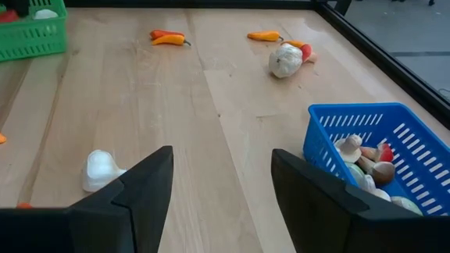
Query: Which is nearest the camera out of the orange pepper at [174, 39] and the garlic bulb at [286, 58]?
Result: the garlic bulb
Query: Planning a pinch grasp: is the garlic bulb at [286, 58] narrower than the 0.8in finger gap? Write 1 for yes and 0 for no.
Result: 0
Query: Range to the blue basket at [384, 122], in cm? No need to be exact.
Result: 27cm
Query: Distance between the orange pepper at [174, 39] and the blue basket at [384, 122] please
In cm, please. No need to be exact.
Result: 30cm
